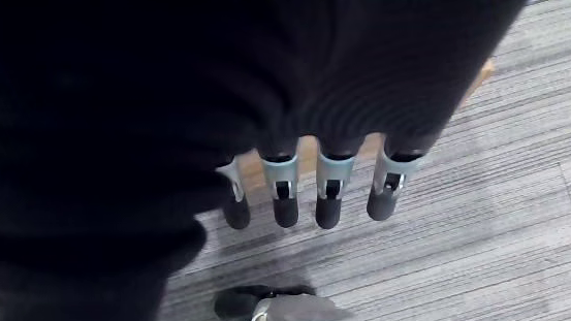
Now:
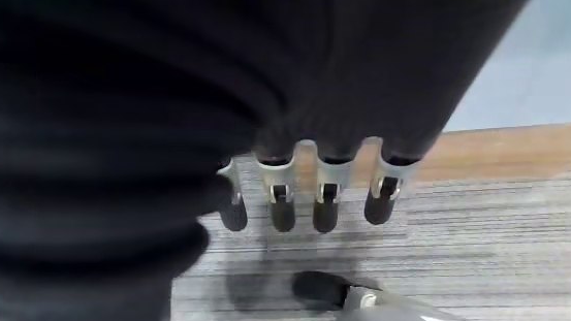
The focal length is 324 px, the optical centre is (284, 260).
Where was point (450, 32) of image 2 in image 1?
on the gripper
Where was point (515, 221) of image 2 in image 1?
hidden
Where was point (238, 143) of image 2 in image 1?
on the gripper
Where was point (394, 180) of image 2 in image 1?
on the gripper
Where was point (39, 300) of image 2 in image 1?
on the gripper
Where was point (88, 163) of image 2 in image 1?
on the gripper
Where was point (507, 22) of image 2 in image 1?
on the gripper
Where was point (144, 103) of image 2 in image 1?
on the gripper
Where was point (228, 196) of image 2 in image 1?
on the gripper
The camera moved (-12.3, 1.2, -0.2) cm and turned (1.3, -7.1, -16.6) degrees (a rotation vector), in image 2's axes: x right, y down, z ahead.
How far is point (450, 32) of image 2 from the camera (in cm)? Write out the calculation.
In image 1: it moves with the camera, so can't triangulate
Estimated depth ≈ 6.5 cm
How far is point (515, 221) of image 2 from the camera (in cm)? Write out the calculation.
In image 1: hidden, so can't triangulate
Estimated depth ≈ 55.8 cm
